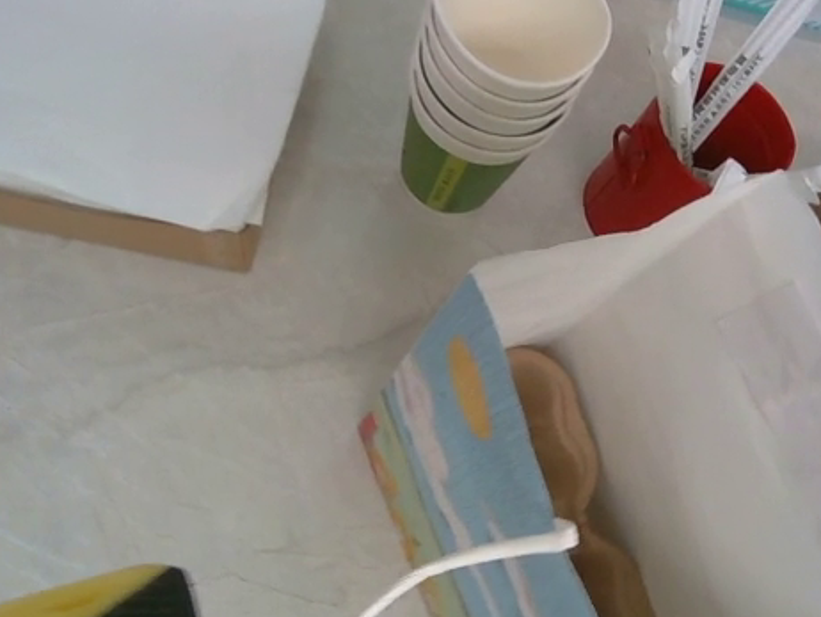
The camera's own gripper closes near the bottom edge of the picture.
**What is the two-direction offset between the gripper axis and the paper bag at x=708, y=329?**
right by 7.5 centimeters and down by 4.3 centimeters

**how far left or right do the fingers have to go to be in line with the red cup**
right by 8.2 centimeters

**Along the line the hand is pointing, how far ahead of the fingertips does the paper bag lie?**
17.4 centimeters

